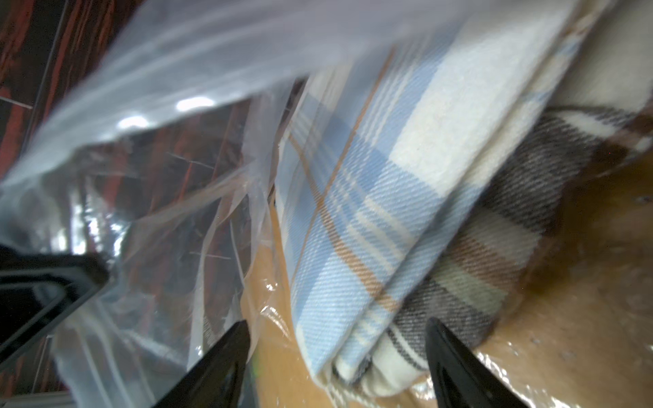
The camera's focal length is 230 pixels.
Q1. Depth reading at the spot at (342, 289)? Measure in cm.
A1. Approximately 13.8 cm.

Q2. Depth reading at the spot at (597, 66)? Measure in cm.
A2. Approximately 8.7 cm.

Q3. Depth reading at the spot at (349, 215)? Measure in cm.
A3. Approximately 14.1 cm.

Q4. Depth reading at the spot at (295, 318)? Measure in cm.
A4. Approximately 17.5 cm.

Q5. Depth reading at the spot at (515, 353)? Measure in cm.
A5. Approximately 12.3 cm.

